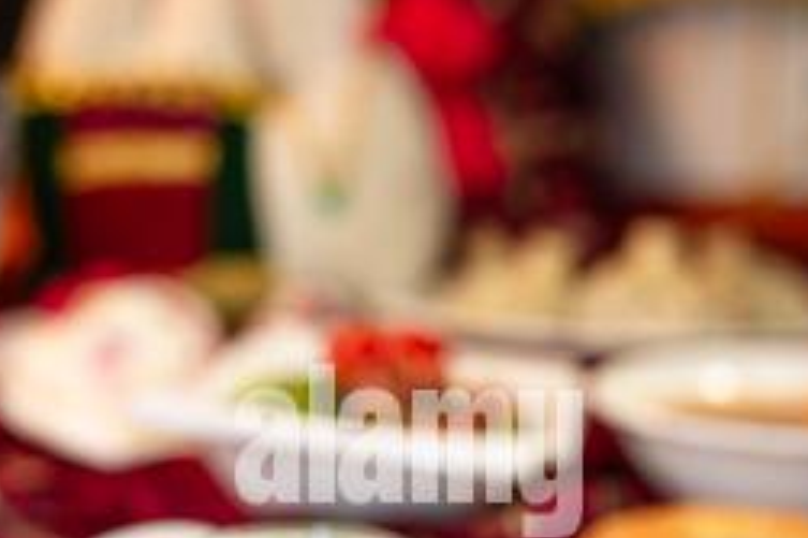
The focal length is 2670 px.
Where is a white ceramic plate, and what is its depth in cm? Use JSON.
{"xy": [584, 333], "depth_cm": 128.0}
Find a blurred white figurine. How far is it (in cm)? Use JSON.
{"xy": [326, 53], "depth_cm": 154.0}
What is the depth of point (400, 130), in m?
1.492
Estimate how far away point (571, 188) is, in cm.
160.0
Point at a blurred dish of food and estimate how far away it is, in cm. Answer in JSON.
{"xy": [629, 288], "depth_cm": 132.7}
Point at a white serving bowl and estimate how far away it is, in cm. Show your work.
Pixel: (381, 449)
Opposite edges: (136, 417), (581, 446)
Size in the image = √((581 − 136)² + (446 − 417)²) = 446 px
Actual size ≈ 18.1 cm
Distance from the camera = focal length × actual size ÷ size in the image = 2670 × 18.1 ÷ 446 = 108.4 cm
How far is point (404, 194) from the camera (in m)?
1.496
